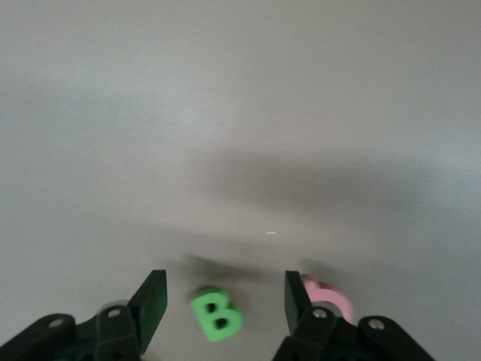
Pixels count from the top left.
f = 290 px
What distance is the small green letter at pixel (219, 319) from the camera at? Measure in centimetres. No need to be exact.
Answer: 19 cm
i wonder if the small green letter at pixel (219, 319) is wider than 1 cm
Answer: yes
